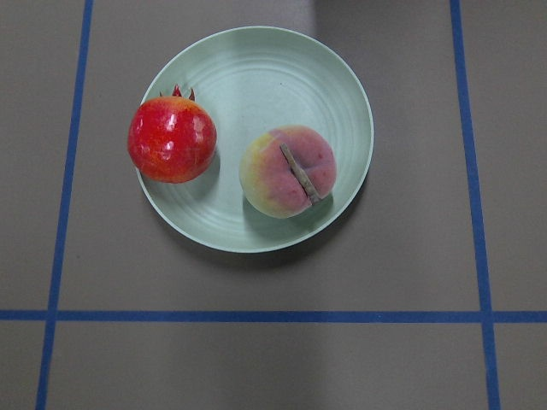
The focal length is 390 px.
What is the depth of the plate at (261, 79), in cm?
39.2
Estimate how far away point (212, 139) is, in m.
0.353
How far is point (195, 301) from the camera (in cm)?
37.5
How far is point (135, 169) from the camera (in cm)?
40.6
